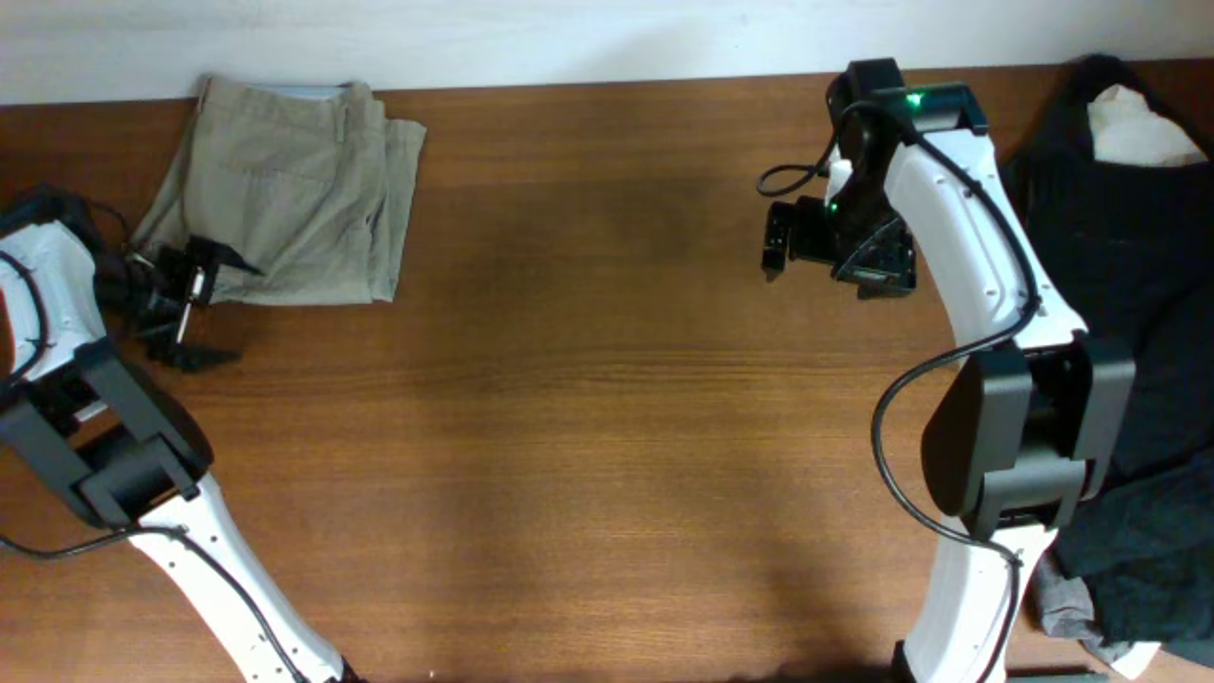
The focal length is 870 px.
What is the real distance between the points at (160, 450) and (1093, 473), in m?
0.630
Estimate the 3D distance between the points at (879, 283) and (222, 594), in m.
0.604
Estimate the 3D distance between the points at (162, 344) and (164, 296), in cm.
5.4
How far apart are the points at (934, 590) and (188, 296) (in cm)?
73.8
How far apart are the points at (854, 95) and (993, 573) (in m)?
0.386
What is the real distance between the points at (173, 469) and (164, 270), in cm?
31.3
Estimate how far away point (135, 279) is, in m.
0.829
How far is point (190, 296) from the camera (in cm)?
87.2
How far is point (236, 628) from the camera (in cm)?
65.3
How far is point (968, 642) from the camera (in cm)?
62.7
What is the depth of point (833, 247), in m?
0.768
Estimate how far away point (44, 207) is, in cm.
72.5
